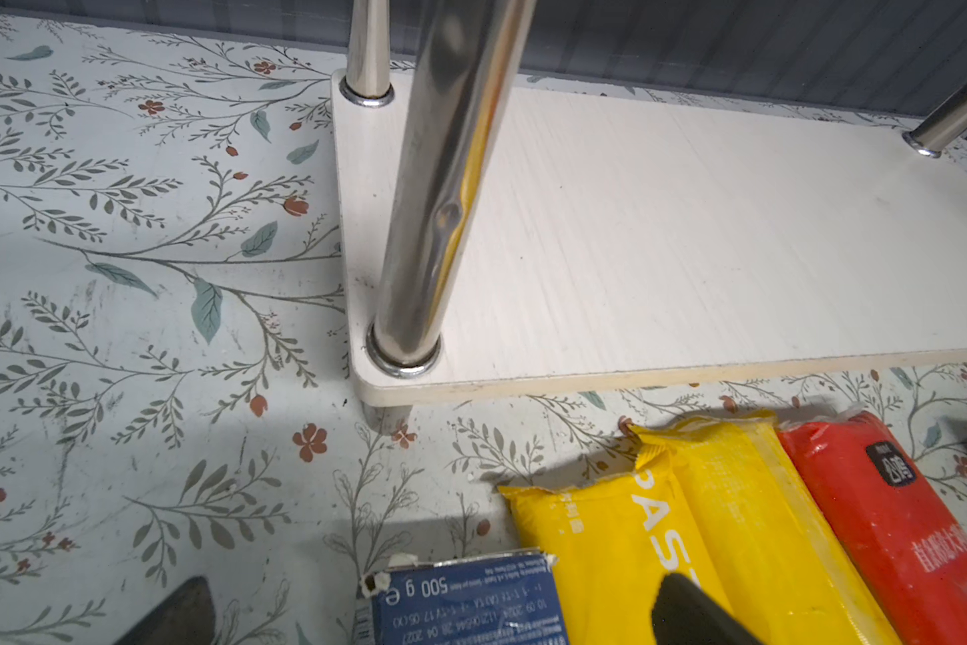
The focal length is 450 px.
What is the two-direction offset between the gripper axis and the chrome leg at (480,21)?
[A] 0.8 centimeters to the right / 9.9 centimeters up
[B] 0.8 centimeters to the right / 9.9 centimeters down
A
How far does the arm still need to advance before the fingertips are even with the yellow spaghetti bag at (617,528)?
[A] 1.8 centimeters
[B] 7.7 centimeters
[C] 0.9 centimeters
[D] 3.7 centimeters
B
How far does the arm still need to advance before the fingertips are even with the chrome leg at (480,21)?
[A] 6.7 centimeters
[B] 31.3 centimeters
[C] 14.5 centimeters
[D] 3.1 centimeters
D
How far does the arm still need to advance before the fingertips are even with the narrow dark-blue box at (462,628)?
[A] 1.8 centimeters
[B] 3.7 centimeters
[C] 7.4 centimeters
B
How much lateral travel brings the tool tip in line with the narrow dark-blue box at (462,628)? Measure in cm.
1.0 centimeters to the right.
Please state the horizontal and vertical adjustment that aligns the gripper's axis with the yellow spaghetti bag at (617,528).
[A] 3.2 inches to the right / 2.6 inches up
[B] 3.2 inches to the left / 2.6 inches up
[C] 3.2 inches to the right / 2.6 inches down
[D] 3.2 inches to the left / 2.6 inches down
C
